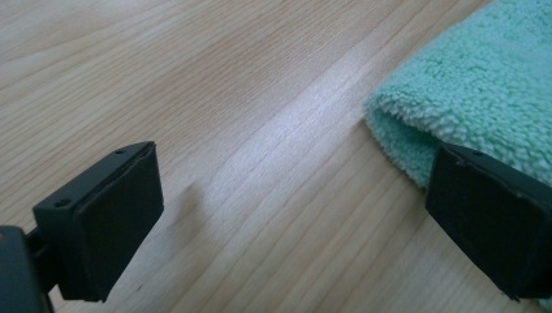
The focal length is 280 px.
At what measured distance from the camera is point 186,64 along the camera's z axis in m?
0.14

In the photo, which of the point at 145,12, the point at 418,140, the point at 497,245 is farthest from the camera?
the point at 145,12

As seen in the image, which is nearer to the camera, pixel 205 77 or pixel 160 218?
pixel 160 218

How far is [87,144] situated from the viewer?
0.12 m

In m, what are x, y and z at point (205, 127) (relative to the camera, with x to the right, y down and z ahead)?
(-0.031, -0.013, 0.125)

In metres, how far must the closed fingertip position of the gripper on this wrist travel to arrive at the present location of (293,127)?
0.02

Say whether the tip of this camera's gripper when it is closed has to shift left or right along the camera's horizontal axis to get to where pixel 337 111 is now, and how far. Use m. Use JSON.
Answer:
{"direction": "right", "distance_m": 0.023}

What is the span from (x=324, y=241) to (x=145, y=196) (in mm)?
68

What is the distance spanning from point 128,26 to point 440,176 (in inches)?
6.05

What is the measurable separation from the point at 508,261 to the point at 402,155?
47mm

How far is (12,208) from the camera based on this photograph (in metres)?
0.11

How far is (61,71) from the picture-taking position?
13.2 centimetres

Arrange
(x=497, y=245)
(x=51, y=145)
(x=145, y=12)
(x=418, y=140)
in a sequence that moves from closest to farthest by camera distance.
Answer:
(x=497, y=245) → (x=418, y=140) → (x=51, y=145) → (x=145, y=12)

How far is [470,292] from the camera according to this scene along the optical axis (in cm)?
10.7

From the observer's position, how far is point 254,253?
109mm

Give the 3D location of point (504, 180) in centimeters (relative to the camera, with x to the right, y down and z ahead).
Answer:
(5.1, 0.5, 6.3)

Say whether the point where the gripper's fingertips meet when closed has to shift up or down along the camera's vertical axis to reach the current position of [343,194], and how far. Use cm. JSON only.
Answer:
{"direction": "down", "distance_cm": 2.0}

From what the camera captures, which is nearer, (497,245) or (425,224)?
(497,245)

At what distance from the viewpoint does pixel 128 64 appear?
134 millimetres

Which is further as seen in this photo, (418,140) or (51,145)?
(51,145)

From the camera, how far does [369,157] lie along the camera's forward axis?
0.12m

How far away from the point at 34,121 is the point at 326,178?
0.426ft

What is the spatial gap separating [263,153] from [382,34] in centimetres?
8.8

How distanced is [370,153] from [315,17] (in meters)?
0.08

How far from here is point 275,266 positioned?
10.8 centimetres

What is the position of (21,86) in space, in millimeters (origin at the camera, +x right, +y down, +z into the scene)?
(-117, -32, 129)

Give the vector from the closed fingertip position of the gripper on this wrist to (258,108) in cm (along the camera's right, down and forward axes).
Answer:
(-1.3, -1.7, 2.1)
